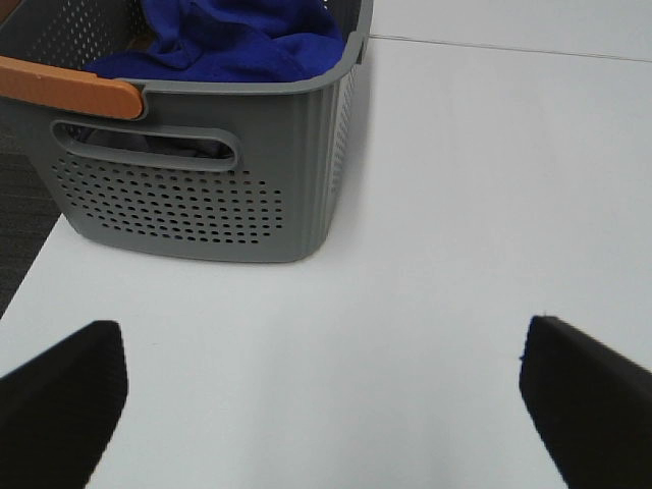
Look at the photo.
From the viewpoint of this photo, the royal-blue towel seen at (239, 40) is 49.4 cm away.
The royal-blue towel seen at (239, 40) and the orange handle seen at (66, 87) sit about 24.0 cm from each other.
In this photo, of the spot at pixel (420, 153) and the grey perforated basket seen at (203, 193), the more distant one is the spot at pixel (420, 153).
